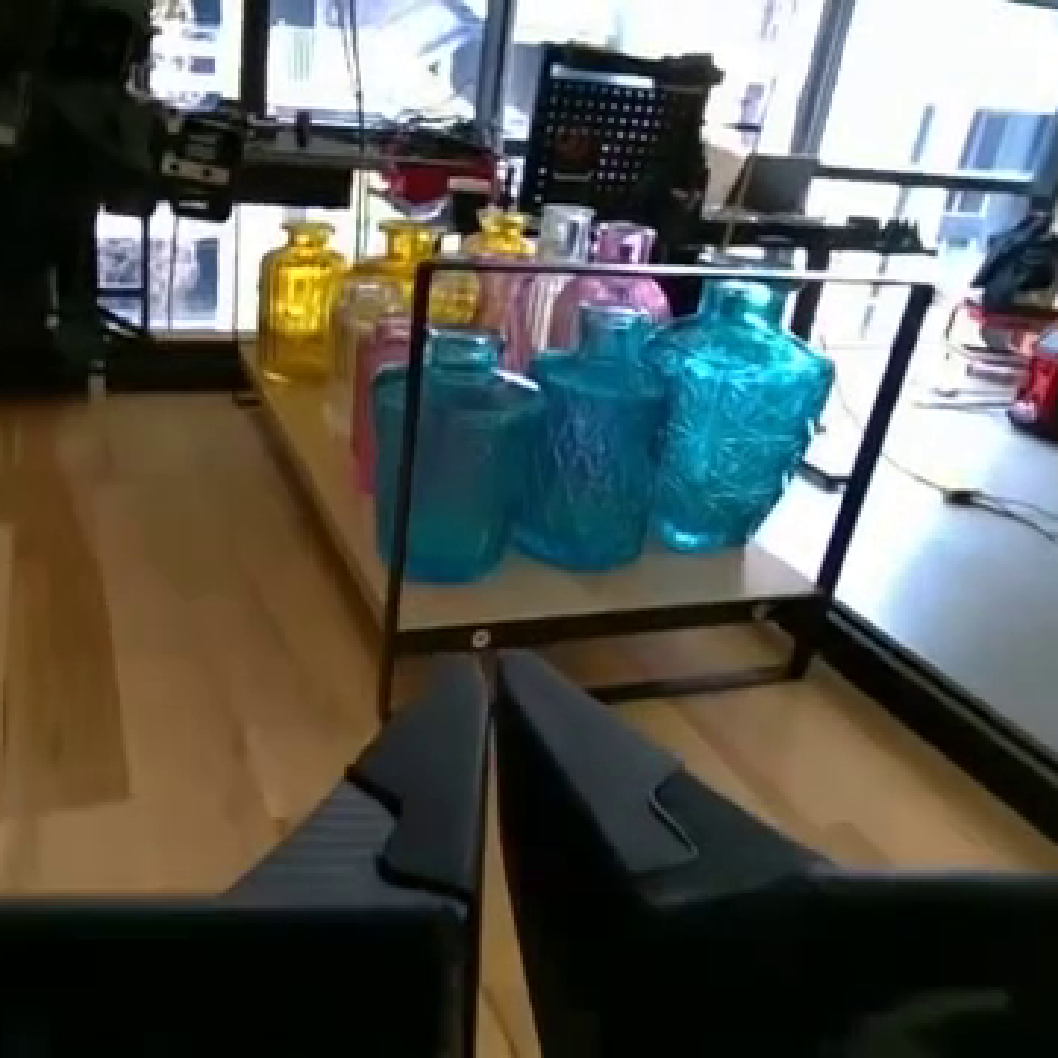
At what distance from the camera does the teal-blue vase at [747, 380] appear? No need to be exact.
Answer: Approximately 16 inches.
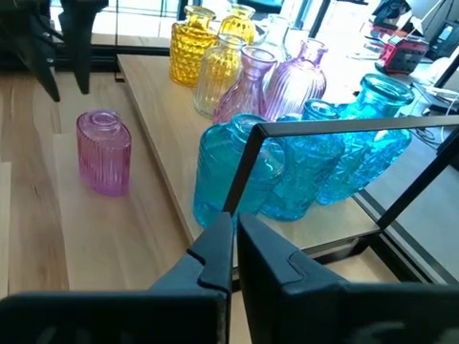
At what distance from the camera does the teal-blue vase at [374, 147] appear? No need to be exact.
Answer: Approximately 11 inches.
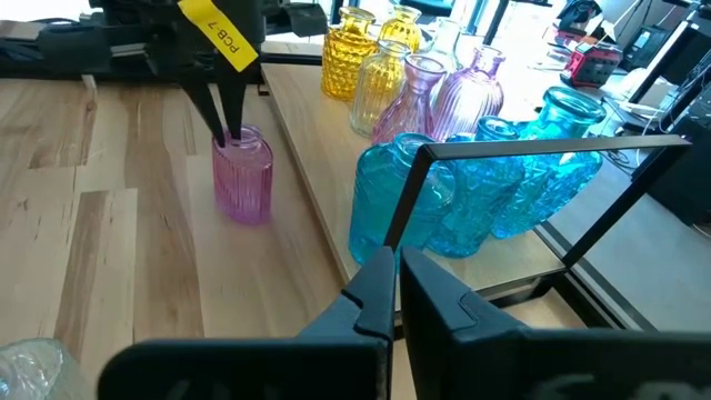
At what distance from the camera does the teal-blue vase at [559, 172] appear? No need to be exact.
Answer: Approximately 11 inches.
